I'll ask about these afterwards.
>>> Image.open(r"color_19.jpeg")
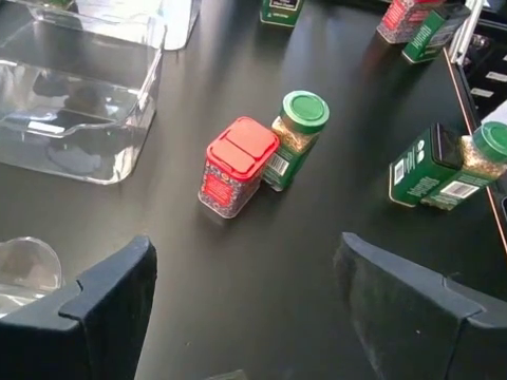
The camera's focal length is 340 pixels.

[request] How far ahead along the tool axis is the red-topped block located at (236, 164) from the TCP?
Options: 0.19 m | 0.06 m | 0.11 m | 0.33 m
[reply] 0.19 m
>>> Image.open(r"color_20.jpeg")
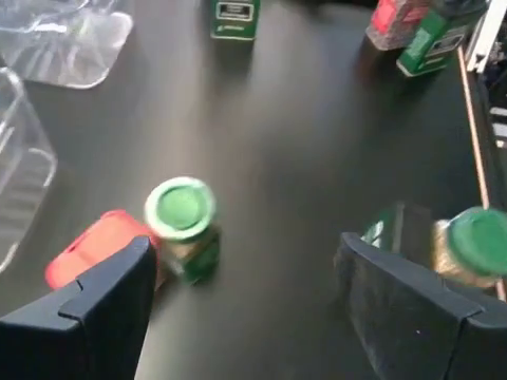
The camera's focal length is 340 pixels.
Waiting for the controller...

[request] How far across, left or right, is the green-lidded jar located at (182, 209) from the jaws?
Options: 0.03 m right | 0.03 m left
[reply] 0.03 m left
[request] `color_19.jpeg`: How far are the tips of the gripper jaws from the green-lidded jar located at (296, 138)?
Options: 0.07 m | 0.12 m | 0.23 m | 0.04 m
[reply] 0.23 m
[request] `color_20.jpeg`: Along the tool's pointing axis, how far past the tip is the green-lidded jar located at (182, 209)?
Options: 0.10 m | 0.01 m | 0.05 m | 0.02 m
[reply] 0.10 m
